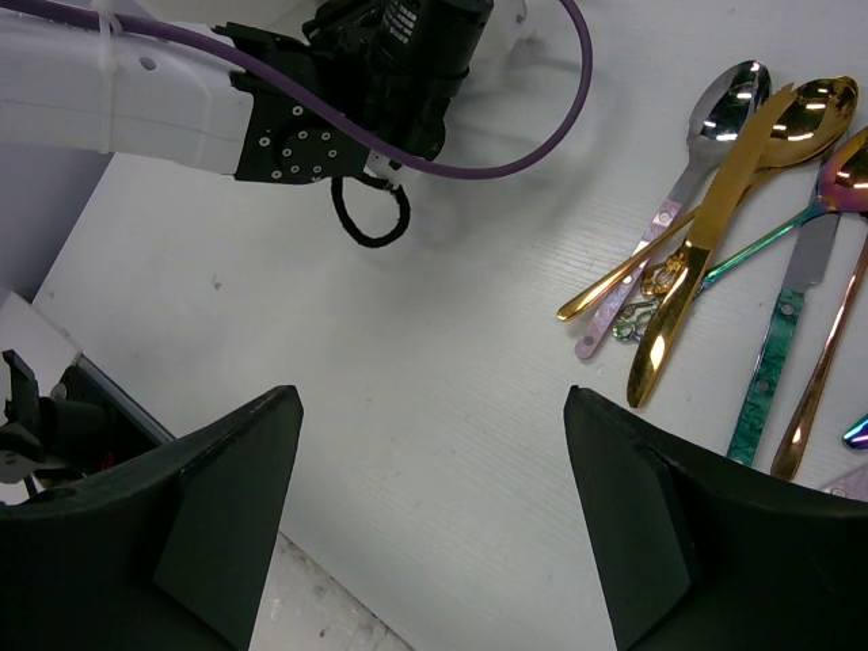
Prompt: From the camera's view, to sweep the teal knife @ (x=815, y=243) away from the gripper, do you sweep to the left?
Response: no

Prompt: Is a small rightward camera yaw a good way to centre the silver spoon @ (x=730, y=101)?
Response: yes

